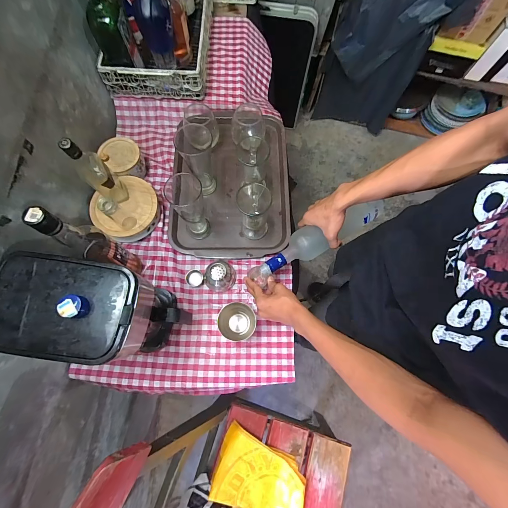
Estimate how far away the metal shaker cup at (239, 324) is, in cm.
54.0
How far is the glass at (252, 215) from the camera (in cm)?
59.6
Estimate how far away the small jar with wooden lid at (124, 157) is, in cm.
64.6
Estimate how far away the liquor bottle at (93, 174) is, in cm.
51.2
